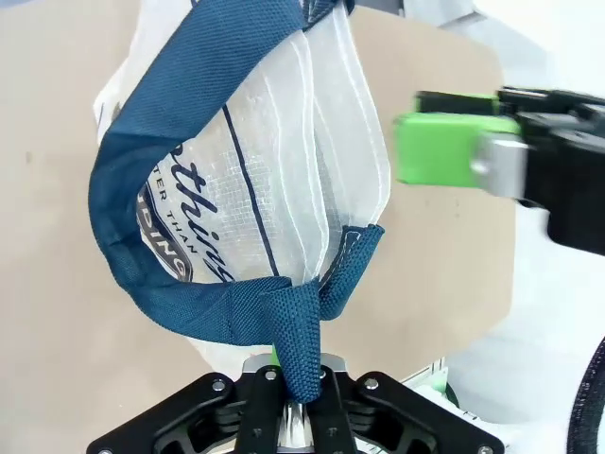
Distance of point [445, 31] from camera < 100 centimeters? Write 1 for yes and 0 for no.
1
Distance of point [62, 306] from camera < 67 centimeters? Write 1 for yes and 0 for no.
1
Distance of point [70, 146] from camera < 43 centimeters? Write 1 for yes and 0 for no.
1
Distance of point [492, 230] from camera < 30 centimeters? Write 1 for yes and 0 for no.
0
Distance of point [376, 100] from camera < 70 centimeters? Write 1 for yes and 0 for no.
1
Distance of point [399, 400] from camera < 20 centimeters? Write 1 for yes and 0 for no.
1
